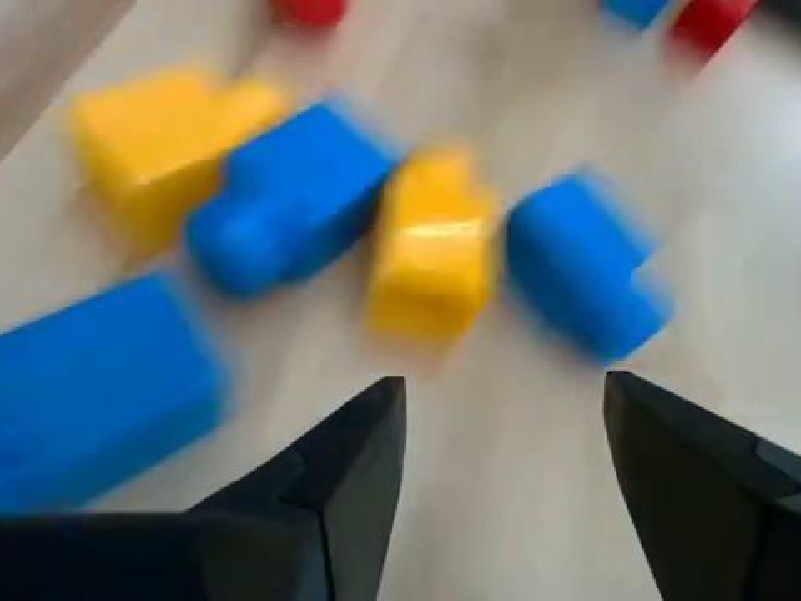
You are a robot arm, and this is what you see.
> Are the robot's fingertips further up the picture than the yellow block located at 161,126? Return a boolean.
False
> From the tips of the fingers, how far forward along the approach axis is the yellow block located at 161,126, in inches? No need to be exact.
Approximately 2 in
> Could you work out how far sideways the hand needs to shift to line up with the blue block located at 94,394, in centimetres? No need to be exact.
8 cm to the left
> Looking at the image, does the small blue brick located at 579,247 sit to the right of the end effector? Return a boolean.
True
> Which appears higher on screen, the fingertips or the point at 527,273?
The point at 527,273
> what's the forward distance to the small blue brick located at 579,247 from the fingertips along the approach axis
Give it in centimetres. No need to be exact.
Approximately 6 cm
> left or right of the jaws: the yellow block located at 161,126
Left
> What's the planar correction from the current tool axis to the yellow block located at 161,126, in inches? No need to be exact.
3 in to the left / 2 in up
